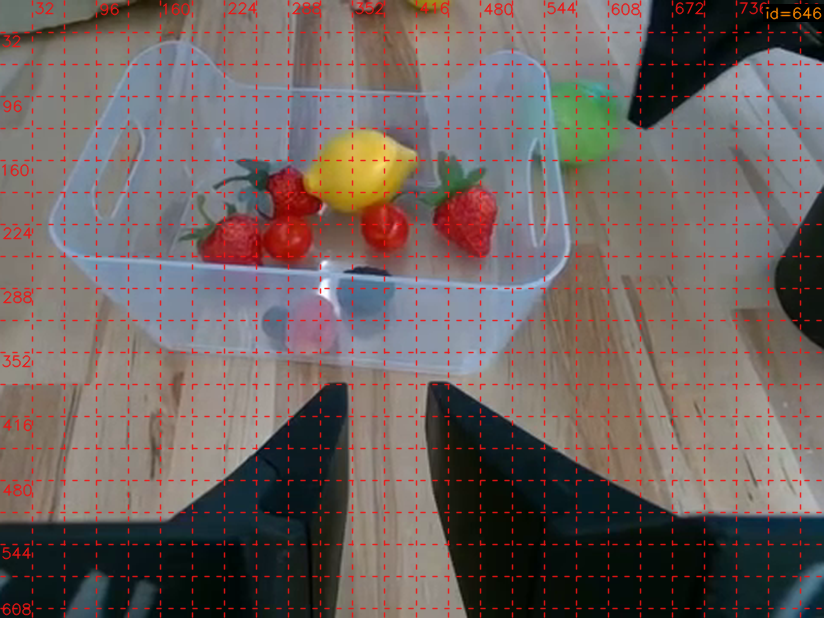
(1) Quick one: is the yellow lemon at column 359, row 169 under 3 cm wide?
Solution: No.
